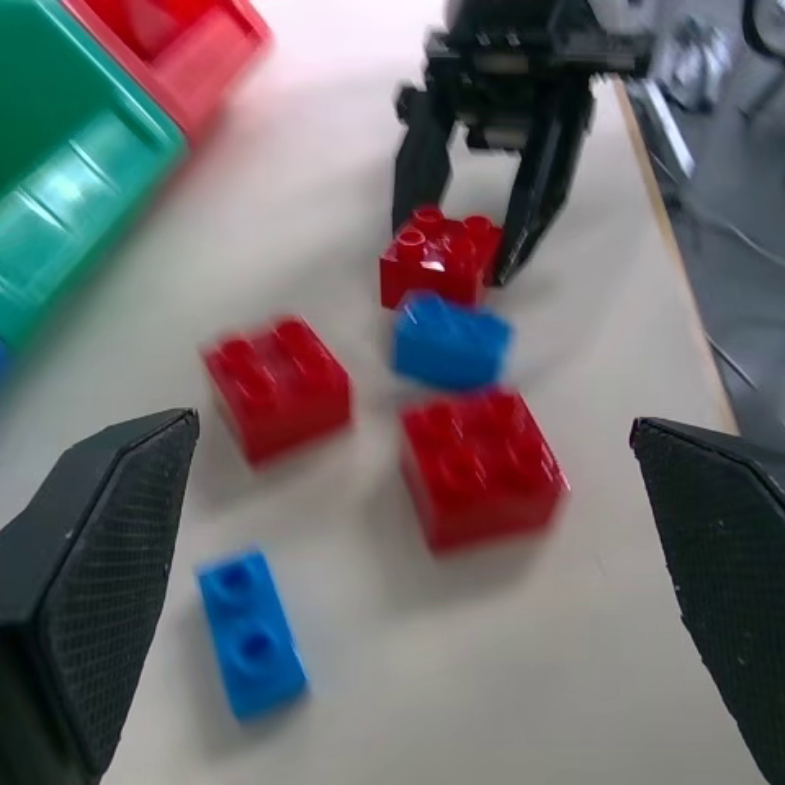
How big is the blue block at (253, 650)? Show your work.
Actual size ≈ 3.3 cm
Edge pixels: (223, 561), (274, 708)
Size in the image = √((274 − 223)² + (708 − 561)²) = 156 px
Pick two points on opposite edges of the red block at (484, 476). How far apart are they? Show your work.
Actual size ≈ 3.6 cm
Edge pixels: (465, 398), (499, 536)
Size in the image = √((499 − 465)² + (536 − 398)²) = 142 px
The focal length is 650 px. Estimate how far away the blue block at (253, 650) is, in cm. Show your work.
Depth = focal length × actual size ÷ size in the image = 650 × 3.3 ÷ 156 = 13.8 cm
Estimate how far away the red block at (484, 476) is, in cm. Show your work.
Depth = focal length × actual size ÷ size in the image = 650 × 3.6 ÷ 142 = 16.5 cm
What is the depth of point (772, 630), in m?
0.070
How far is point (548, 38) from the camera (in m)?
0.204
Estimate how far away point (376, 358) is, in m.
0.203
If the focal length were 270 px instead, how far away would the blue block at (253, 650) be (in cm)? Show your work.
Depth = focal length × actual size ÷ size in the image = 270 × 3.3 ÷ 156 = 5.7 cm
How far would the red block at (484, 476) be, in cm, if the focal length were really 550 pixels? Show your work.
Depth = focal length × actual size ÷ size in the image = 550 × 3.6 ÷ 142 = 13.9 cm
